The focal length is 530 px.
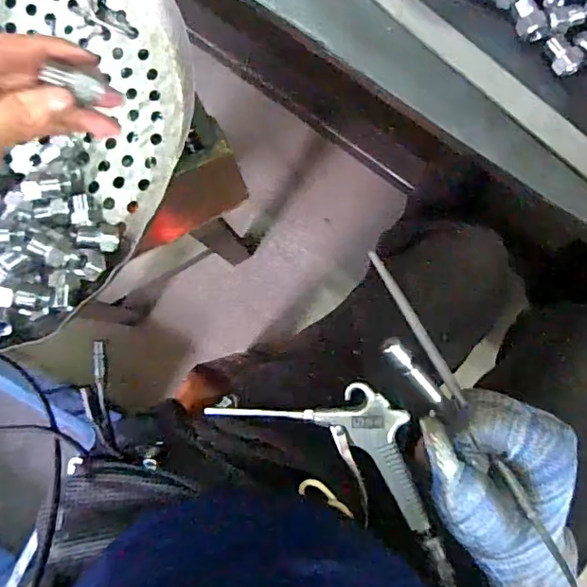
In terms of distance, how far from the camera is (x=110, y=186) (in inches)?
17.84

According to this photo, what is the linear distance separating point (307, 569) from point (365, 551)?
0.047 metres

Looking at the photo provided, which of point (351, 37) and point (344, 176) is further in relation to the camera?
point (344, 176)

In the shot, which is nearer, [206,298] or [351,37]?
[351,37]

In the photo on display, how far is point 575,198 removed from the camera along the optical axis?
1.228 feet

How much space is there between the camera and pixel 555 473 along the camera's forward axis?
9.76 inches

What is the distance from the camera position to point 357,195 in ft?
3.117

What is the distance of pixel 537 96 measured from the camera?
38.0 centimetres

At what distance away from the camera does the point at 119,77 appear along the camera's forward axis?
18.26 inches

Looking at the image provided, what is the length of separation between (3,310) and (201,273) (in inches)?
22.78

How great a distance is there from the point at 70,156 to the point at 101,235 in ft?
0.272

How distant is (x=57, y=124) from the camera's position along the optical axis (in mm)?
295

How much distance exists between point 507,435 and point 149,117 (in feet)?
1.220

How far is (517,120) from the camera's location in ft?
1.251

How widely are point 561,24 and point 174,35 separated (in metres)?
0.308

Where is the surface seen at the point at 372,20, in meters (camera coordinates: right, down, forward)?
(0.065, -0.217, 0.399)

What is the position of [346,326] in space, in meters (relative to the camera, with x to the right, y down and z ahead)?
(0.051, 0.025, 0.467)

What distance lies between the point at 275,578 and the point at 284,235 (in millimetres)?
639

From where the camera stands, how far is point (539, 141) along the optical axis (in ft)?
1.245

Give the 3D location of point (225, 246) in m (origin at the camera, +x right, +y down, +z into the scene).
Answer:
(-0.115, -0.093, 0.982)
